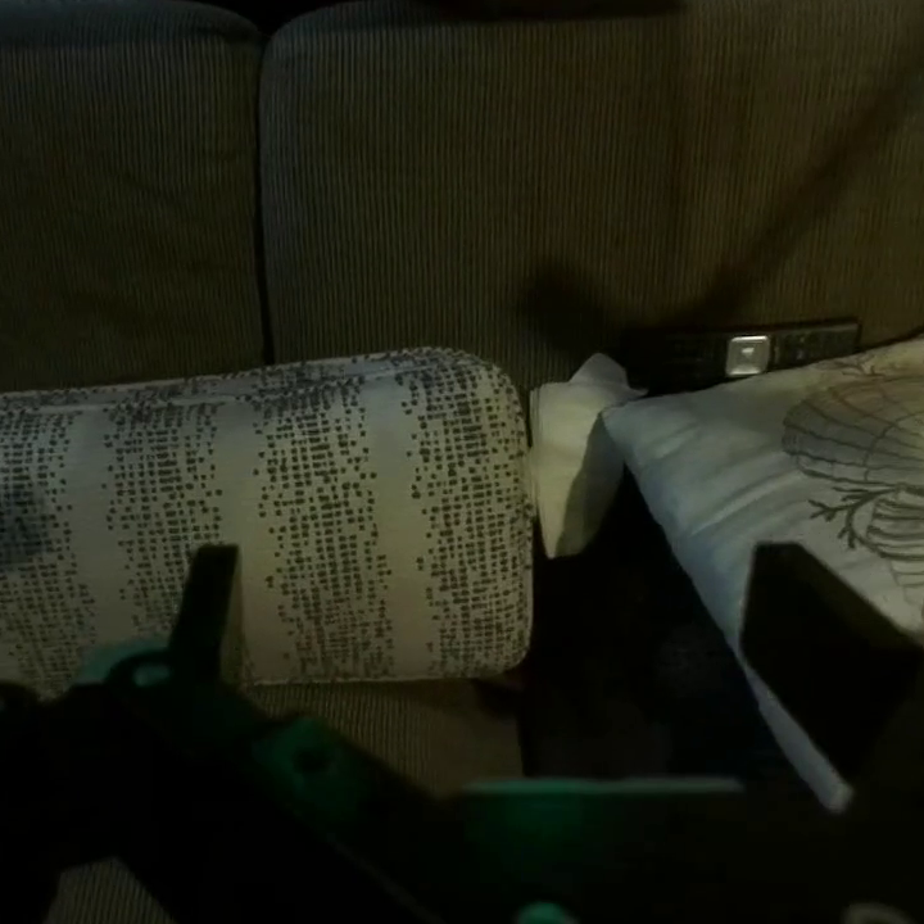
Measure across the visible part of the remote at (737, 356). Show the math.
True size ~ 19.8 cm
Endpoints: (622, 363), (856, 350)
Size in the image = sqrt((856 - 622)**2 + (363 - 350)**2) = 234 px
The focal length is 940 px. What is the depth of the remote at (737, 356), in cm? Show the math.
Distance = focal length * true size / size in the image = 940 * 19.8 / 234 = 79.5 cm
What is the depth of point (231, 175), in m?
0.829
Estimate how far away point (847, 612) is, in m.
0.131
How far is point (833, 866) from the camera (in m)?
0.075
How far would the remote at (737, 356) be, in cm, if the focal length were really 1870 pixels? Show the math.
Distance = focal length * true size / size in the image = 1870 * 19.8 / 234 = 158.2 cm
